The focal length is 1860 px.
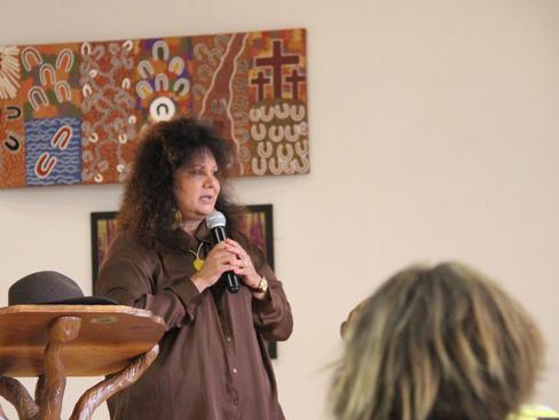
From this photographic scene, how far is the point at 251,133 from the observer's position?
8.28 m

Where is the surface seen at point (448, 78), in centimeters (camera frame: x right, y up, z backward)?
(75, 58, -823)

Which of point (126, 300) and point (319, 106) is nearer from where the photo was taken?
point (126, 300)

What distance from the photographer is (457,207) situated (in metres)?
8.17

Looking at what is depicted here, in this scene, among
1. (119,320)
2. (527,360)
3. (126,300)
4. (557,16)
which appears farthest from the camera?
(557,16)

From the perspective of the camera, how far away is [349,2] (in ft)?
27.4

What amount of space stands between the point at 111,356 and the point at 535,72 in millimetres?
3964

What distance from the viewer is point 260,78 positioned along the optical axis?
8.31 meters

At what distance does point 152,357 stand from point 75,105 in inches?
157

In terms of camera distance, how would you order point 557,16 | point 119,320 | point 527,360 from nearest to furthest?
1. point 527,360
2. point 119,320
3. point 557,16

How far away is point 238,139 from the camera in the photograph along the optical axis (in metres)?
8.30

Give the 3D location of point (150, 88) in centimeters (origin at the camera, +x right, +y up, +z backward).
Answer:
(-59, 55, -847)

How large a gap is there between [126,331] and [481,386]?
8.43ft

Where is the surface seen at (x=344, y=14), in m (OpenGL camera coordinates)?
(0.29, 0.88, -8.35)

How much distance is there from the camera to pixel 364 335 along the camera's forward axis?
1890 mm

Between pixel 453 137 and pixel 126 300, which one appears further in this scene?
pixel 453 137

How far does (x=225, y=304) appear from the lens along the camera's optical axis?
5.19 metres

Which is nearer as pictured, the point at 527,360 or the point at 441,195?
the point at 527,360

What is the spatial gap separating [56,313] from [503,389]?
236cm

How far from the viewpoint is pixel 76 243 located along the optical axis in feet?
28.1

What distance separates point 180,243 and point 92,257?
3275 millimetres

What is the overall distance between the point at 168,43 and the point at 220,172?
288 cm

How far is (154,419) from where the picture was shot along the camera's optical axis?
5.01 m
